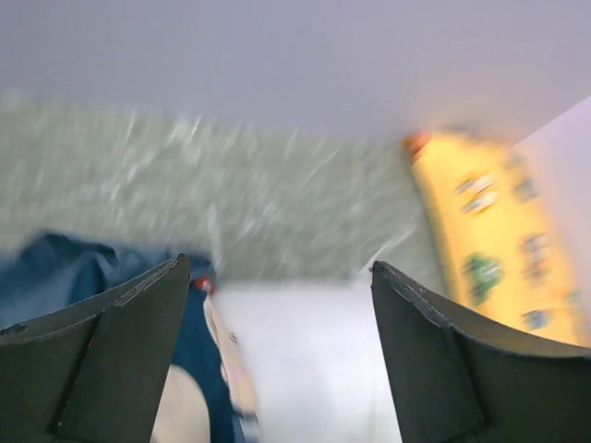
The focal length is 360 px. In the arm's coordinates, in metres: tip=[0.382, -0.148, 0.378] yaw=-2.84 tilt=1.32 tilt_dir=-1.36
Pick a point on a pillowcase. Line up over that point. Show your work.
Pillowcase: pixel (55, 278)
Where the gripper would land: (191, 341)
Gap right in the picture: about -0.147 m
Gap up in the picture: about 0.052 m
Picture right, in the arm's axes = (cos(yaw), sin(yaw)) = (cos(-2.84), sin(-2.84)) = (-0.955, -0.297)
Picture up, in the arm's axes = (-sin(yaw), cos(yaw)) = (0.297, -0.955)
Move = gap right * picture right + gap up * picture up = -0.147 * (-0.955, -0.297) + 0.052 * (0.297, -0.955) = (0.156, -0.006) m
New position = tip + move = (0.382, -0.148) + (0.156, -0.006) = (0.538, -0.154) m
Distance to move = sqrt(0.156^2 + (-0.006)^2) = 0.156 m
Lined up before the move (within 0.02 m)? 0.156 >= 0.02, so no
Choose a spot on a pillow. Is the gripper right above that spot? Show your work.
Pillow: pixel (305, 361)
Where the gripper would land: (191, 341)
Gap right in the picture: about 0.152 m
Gap up in the picture: about -0.015 m
Picture right, in the arm's axes = (cos(yaw), sin(yaw)) = (cos(-2.84), sin(-2.84)) = (-0.955, -0.297)
Picture up, in the arm's axes = (-sin(yaw), cos(yaw)) = (0.297, -0.955)
Move = gap right * picture right + gap up * picture up = 0.152 * (-0.955, -0.297) + (-0.015) * (0.297, -0.955) = (-0.150, -0.031) m
New position = tip + move = (0.382, -0.148) + (-0.150, -0.031) = (0.232, -0.179) m
Distance to move = sqrt((-0.150)^2 + (-0.031)^2) = 0.153 m
Lined up (within 0.02 m)? 0.153 >= 0.02, so no
